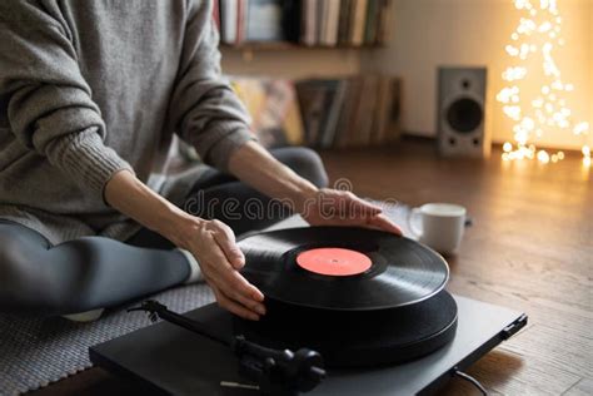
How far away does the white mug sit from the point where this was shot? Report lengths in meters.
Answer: Around 2.02 meters.
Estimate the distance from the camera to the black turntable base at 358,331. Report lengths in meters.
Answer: Around 1.40 meters.
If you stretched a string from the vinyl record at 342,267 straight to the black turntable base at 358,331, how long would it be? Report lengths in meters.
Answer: Around 0.12 meters.
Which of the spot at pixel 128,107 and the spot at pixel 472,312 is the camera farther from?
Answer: The spot at pixel 128,107.
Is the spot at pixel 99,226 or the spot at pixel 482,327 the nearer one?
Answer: The spot at pixel 482,327.
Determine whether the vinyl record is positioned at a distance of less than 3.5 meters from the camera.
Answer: Yes.
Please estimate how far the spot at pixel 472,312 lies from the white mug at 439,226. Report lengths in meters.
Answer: Around 0.50 meters.
